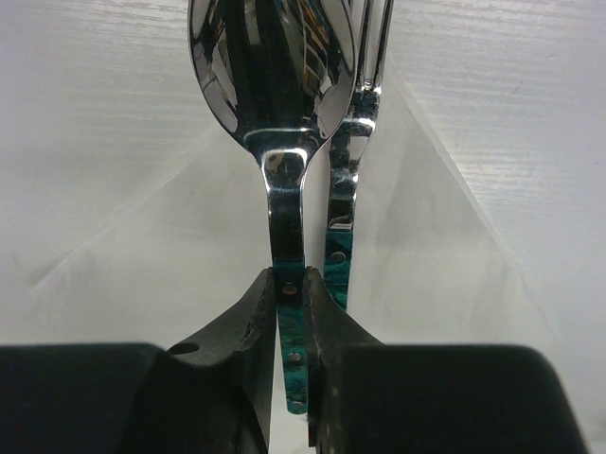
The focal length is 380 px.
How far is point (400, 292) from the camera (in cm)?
18.9
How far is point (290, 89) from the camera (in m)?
0.10
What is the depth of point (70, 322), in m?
0.20
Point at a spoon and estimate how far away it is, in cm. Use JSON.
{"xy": [275, 61], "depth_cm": 10.1}
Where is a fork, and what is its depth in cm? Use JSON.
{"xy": [350, 142], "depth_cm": 14.1}
